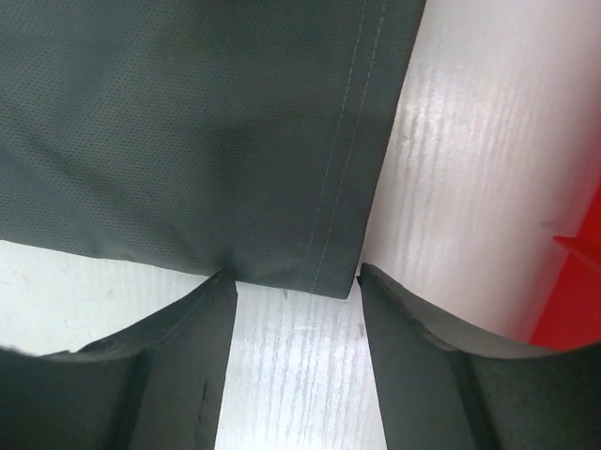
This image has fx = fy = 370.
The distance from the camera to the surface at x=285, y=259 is 5.7 inches.
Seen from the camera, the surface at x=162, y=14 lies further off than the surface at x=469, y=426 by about 2.0 inches.
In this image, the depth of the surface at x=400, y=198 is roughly 5.7 inches.
